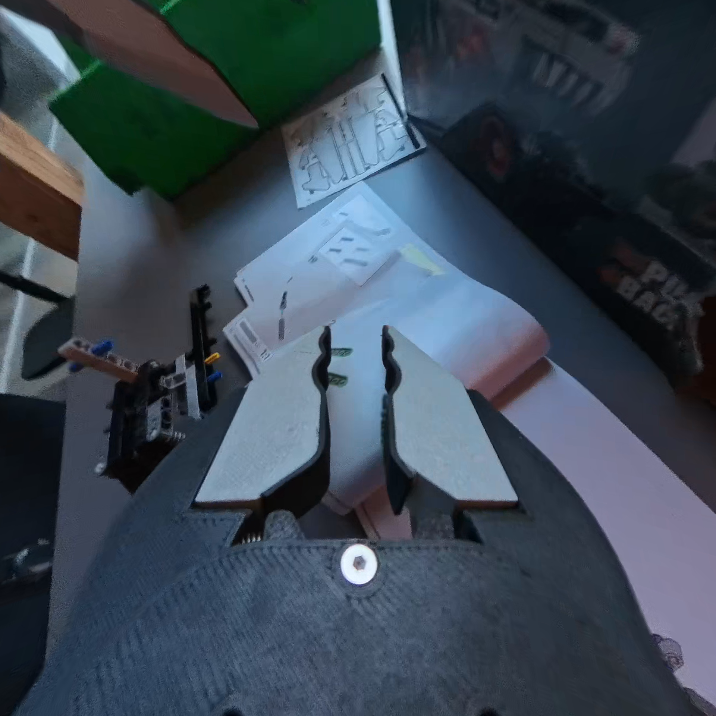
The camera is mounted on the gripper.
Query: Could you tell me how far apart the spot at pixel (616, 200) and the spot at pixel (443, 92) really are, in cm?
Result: about 12.2 cm
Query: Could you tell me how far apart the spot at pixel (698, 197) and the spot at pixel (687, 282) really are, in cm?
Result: about 3.1 cm
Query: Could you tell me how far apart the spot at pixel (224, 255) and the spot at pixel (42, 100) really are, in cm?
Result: about 469.2 cm
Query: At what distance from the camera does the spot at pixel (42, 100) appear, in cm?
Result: about 294.8 cm
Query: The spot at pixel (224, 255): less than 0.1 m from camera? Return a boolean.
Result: false
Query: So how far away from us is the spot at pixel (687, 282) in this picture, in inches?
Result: about 4.2 in
